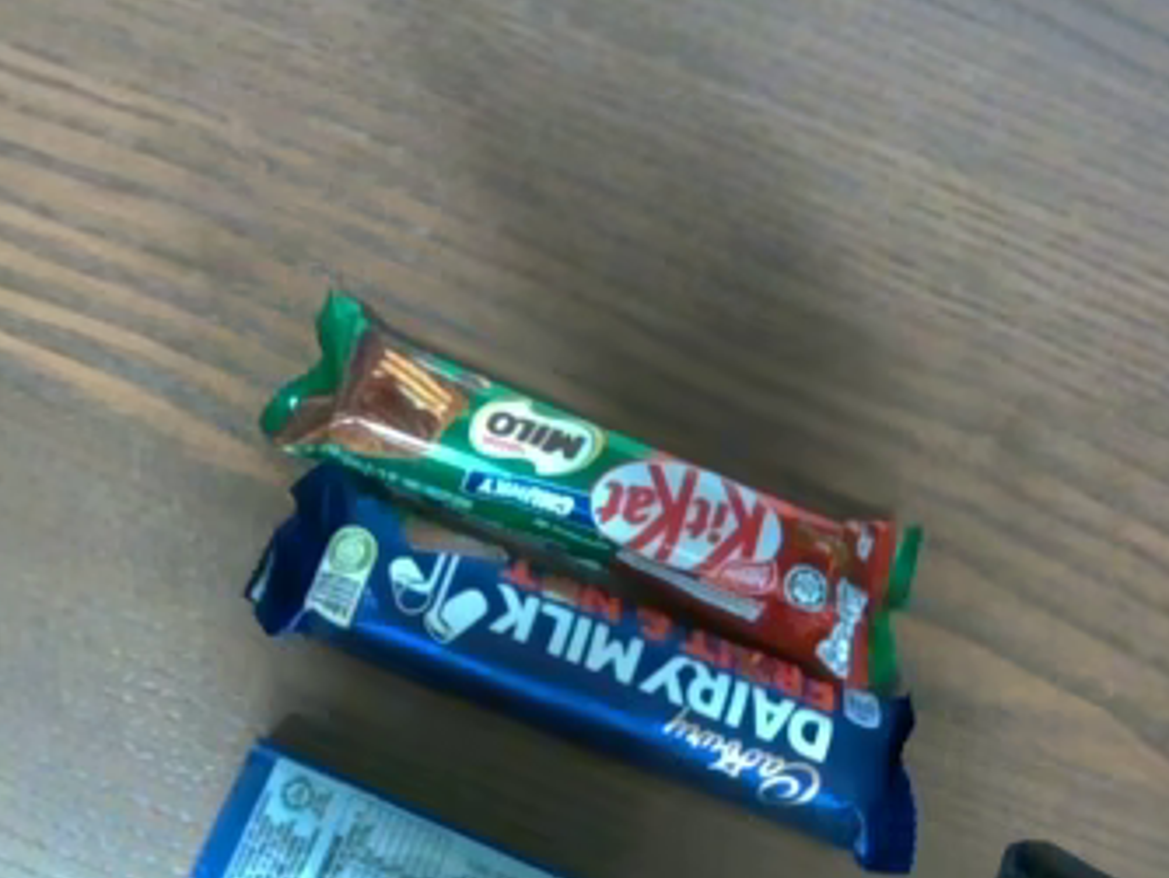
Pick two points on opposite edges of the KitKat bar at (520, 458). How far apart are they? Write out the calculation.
Physical size: about 13.2 cm
Edges: (310, 372), (889, 609)
Size in pixels = sqrt((889 - 310)^2 + (609 - 372)^2) = 626 px
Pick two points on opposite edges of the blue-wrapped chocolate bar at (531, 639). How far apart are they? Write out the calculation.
Physical size: about 13.7 cm
Edges: (273, 537), (907, 788)
Size in pixels = sqrt((907 - 273)^2 + (788 - 537)^2) = 682 px
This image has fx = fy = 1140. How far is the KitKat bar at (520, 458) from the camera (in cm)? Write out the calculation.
Depth = focal length * physical size / size in pixels = 1140 * 13.2 / 626 = 24.0 cm
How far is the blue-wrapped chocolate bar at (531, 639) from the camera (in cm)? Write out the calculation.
Depth = focal length * physical size / size in pixels = 1140 * 13.7 / 682 = 22.9 cm
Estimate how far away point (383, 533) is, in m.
0.23
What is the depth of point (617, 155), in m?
0.28
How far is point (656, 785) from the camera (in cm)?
23.8
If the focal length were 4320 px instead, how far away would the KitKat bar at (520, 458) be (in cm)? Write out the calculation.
Depth = focal length * physical size / size in pixels = 4320 * 13.2 / 626 = 91.1 cm
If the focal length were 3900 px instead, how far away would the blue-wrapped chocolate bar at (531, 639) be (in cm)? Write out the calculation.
Depth = focal length * physical size / size in pixels = 3900 * 13.7 / 682 = 78.3 cm
